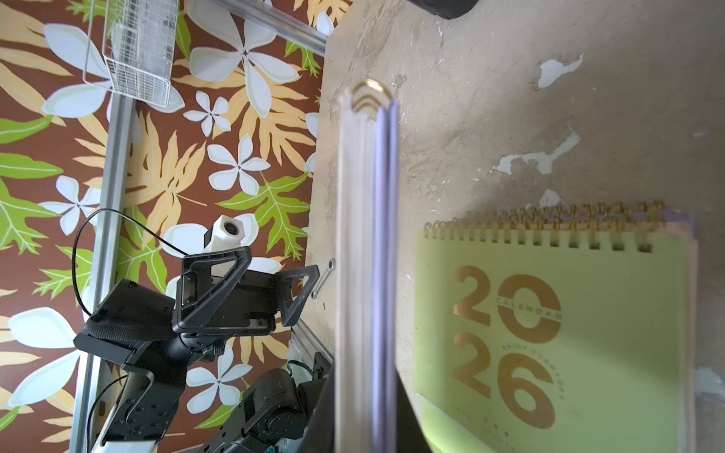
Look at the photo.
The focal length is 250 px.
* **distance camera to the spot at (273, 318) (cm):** 31.8
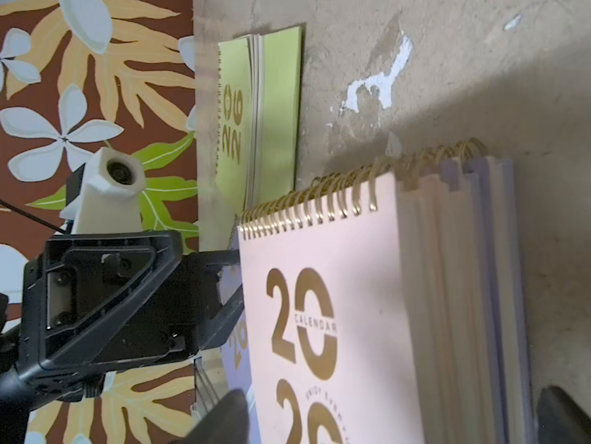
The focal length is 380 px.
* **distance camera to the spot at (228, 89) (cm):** 42.3
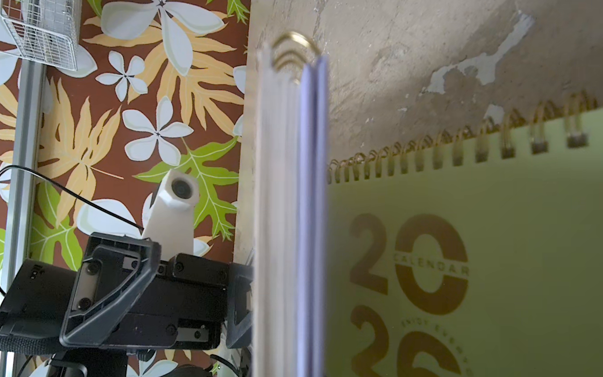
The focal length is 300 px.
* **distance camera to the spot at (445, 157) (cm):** 11.8
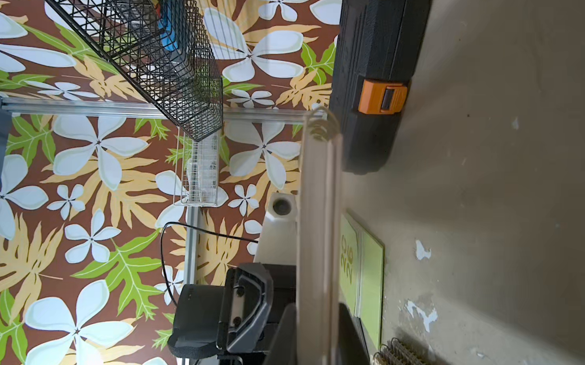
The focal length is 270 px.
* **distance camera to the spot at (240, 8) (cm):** 45.1
